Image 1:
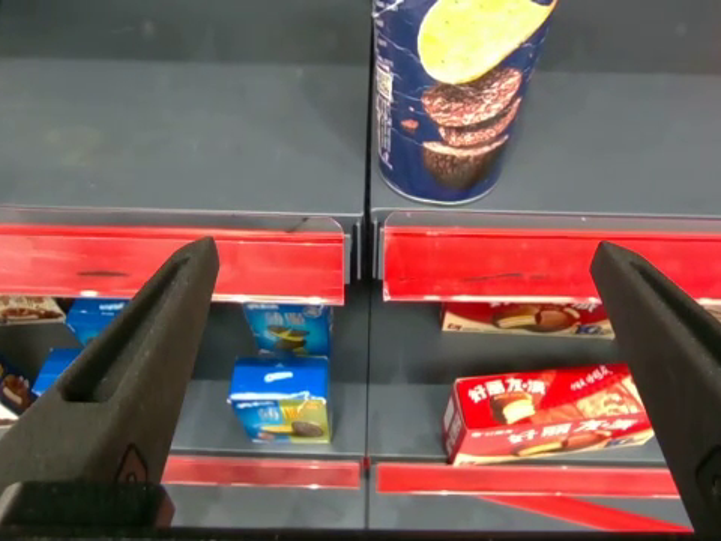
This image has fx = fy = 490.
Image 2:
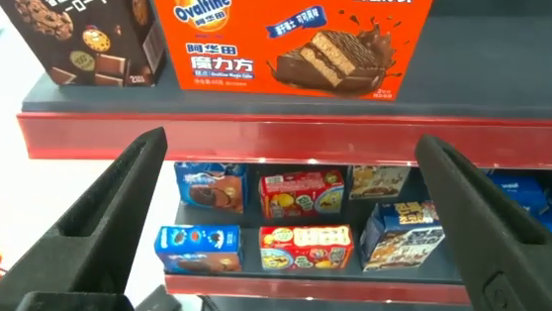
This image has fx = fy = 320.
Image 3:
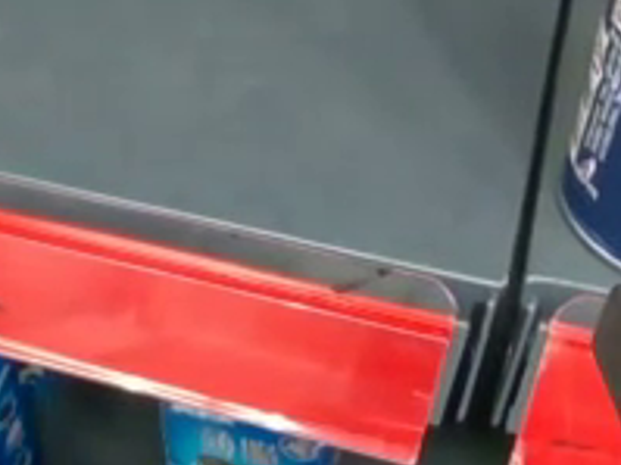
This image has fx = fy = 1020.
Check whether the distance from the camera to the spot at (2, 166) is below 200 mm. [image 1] No
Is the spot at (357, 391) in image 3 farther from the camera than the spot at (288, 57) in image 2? Yes
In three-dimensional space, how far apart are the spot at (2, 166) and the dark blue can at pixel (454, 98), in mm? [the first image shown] About 252 mm
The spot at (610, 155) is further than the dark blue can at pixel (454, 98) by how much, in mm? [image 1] About 65 mm
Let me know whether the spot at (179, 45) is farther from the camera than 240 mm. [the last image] Yes
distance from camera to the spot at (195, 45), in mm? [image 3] About 306 mm
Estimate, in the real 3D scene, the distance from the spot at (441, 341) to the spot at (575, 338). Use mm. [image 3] About 30 mm
